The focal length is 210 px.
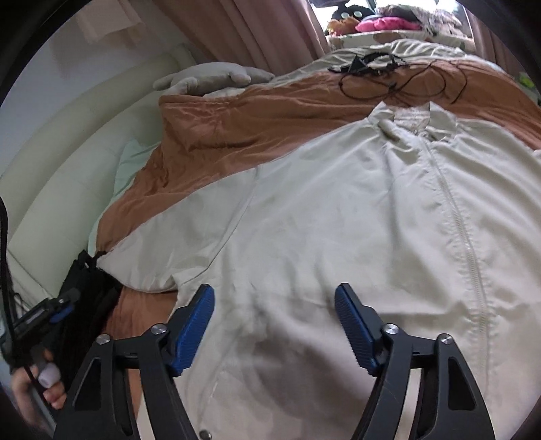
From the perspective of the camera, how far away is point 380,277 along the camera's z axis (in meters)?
0.173

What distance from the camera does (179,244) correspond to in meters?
0.356

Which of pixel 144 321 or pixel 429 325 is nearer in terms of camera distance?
pixel 429 325

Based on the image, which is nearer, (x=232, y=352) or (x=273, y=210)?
(x=232, y=352)

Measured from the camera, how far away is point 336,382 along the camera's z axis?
4.92 inches

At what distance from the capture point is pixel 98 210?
26.46 inches

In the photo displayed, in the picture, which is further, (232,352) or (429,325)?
(232,352)

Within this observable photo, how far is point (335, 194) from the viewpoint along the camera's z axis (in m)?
0.271

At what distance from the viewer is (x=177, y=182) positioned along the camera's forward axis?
60.4 centimetres

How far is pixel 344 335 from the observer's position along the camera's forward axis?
0.497 ft

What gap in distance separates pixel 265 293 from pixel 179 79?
98.2 centimetres

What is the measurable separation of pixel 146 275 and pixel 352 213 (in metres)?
0.372

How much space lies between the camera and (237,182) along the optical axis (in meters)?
0.408

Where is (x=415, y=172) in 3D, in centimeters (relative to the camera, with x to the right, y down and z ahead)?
(19.3, -8.4, 22.5)

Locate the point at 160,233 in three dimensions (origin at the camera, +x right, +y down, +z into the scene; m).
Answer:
(-0.259, -0.002, 0.428)

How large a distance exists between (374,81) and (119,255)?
0.803 metres

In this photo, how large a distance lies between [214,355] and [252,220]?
192 millimetres

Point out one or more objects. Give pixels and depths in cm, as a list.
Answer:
- beige jacket [337,219]: 24.3 cm
